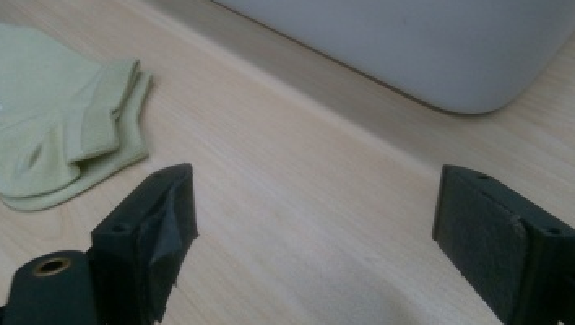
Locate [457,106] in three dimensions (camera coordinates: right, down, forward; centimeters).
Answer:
(8.3, -2.7, 17.3)

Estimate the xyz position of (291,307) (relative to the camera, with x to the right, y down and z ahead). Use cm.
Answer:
(0.1, 5.4, 13.2)

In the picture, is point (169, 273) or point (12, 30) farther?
point (12, 30)

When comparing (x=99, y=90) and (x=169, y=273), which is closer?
(x=169, y=273)

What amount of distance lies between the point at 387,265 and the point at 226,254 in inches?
2.56

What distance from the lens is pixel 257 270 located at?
0.142 meters

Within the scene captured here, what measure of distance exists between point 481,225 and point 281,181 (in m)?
0.098

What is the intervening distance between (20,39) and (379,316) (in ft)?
1.040

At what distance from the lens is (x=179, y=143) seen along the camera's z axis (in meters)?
0.186

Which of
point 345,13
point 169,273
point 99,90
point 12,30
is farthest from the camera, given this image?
point 12,30

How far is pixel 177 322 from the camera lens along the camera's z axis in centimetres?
13.3

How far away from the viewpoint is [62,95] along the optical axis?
0.223 meters

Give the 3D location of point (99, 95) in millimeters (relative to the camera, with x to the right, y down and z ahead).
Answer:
(-110, -39, 203)

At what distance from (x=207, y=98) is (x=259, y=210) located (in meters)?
0.082

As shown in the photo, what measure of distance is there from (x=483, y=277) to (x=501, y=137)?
111 mm

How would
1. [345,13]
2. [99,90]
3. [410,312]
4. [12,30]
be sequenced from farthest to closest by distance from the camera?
[12,30], [99,90], [345,13], [410,312]

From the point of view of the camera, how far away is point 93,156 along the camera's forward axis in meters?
0.176

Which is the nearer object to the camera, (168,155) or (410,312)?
(410,312)

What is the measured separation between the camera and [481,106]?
170 mm

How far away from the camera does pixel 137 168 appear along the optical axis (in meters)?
0.180

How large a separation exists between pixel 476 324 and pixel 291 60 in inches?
6.37

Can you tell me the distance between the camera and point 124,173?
0.586 ft

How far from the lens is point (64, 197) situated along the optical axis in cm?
17.4
